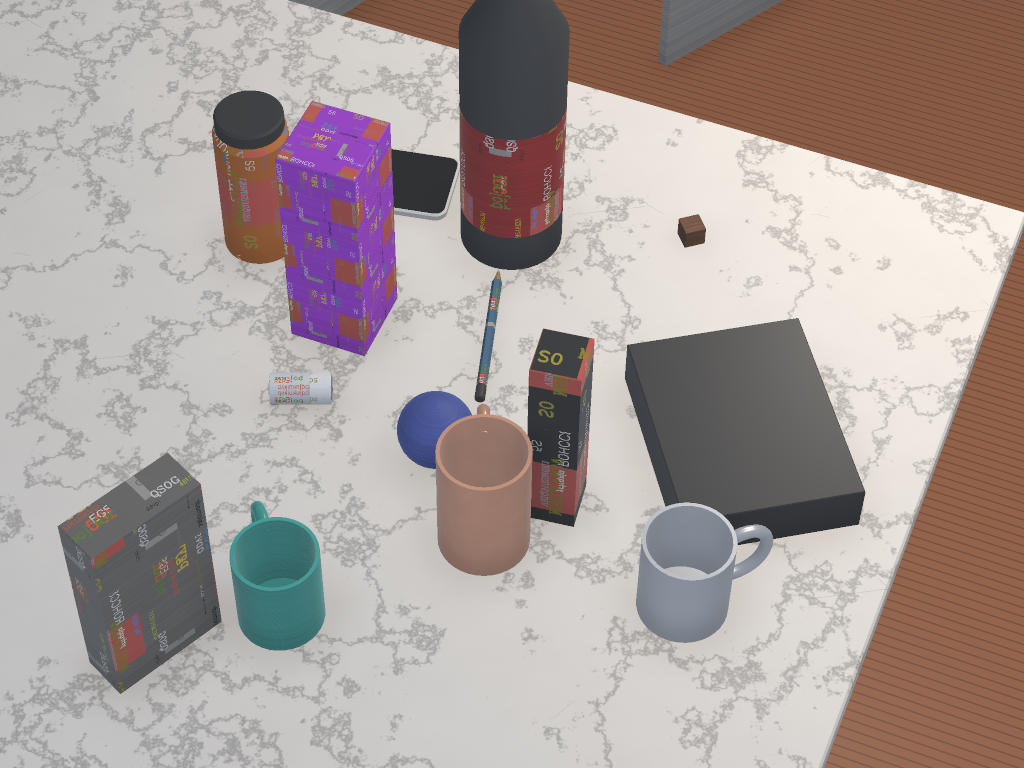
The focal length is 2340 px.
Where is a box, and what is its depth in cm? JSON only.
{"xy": [142, 572], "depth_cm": 165.5}
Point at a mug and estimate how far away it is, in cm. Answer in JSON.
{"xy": [691, 553], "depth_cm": 179.2}
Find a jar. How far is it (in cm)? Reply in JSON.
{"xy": [250, 173], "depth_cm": 191.5}
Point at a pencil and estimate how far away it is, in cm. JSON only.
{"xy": [488, 338], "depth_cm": 194.6}
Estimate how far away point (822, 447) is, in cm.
183.2
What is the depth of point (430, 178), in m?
2.06
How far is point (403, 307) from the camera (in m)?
1.98
